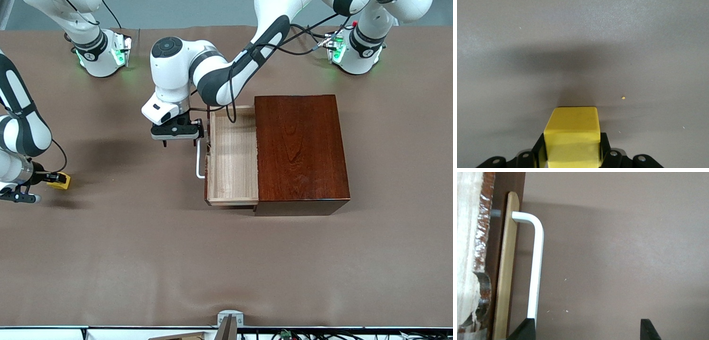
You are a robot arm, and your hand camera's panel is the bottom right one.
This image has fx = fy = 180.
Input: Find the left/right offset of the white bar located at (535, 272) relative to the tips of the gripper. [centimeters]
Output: Left by 4.9 centimeters.
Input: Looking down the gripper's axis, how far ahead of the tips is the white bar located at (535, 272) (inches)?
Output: Approx. 0.2 inches.
